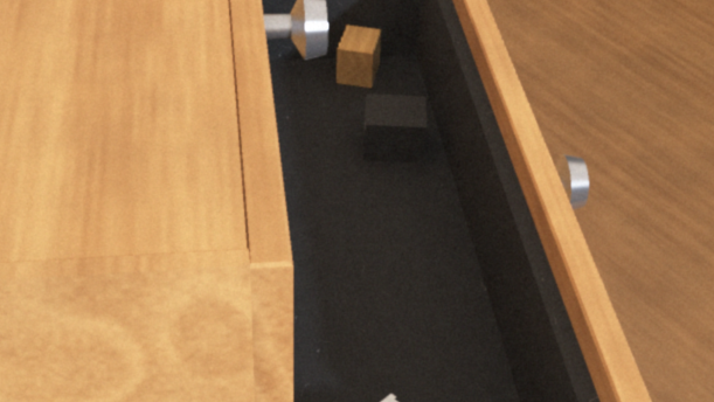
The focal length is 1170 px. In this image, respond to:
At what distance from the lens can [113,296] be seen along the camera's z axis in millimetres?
296

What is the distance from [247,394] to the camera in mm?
325

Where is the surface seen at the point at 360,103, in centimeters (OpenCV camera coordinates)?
(0.2, -5.6, 66.6)

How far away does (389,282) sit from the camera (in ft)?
1.807

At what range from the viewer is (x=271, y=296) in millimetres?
315

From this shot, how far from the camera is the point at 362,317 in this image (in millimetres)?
532

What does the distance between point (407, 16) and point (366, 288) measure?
0.209 meters

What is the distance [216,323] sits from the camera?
0.306 meters

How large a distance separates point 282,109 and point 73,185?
0.346m

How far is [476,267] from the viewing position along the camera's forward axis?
561 mm

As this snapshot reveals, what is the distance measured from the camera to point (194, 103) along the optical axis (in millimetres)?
350

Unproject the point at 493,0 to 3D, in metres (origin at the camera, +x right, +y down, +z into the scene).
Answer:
(0.114, -0.166, 0.966)

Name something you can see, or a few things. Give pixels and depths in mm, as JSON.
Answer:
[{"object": "block", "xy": [358, 56], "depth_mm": 666}]
